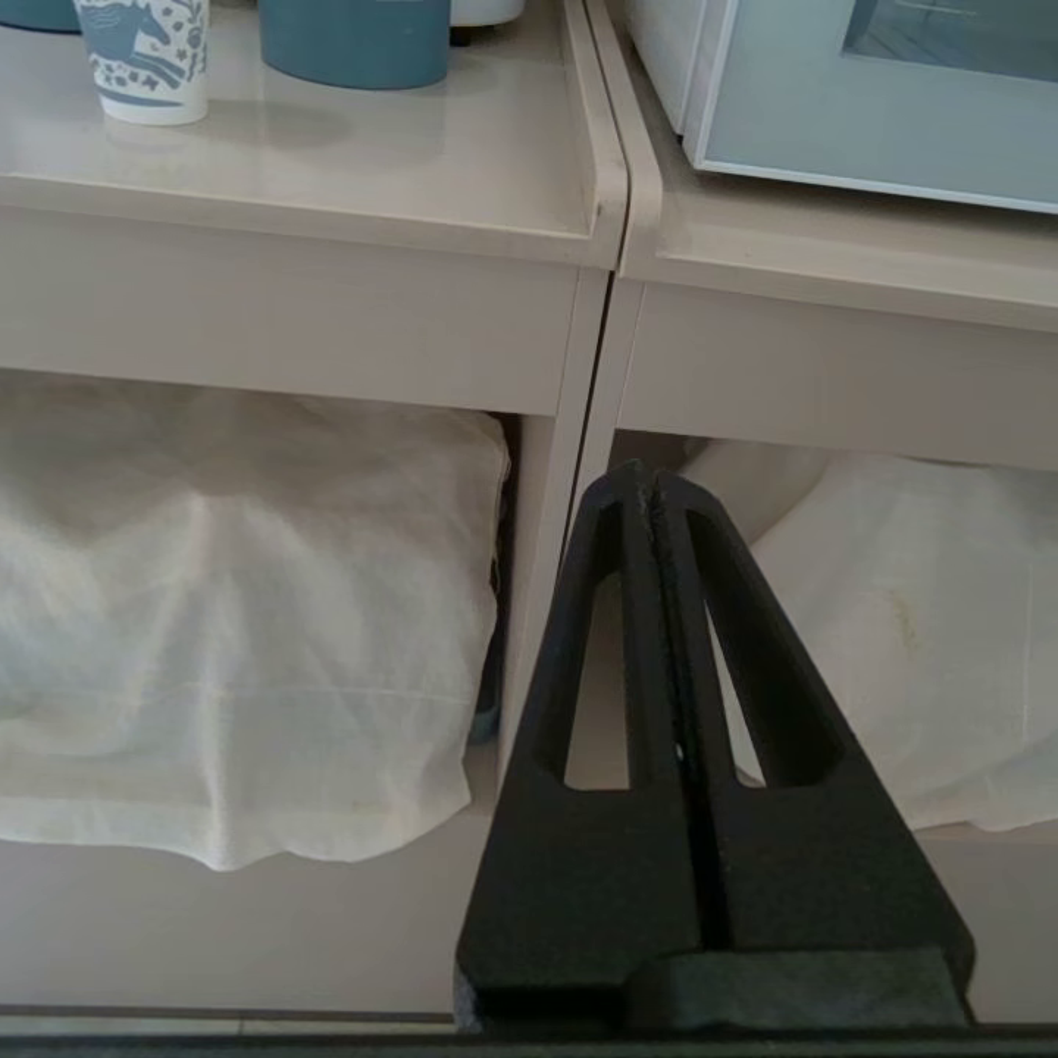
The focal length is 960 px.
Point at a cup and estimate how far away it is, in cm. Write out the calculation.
Position in the image: (143, 59)
Opposite edges: (88, 63), (206, 63)
Size in the image = 206 − 88 = 118 px
Actual size ≈ 5.5 cm
Depth = focal length × actual size / size in the image = 960 × 5.5 / 118 = 44.7 cm
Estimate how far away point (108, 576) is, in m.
0.692
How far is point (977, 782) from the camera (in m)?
0.818
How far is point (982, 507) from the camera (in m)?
0.709
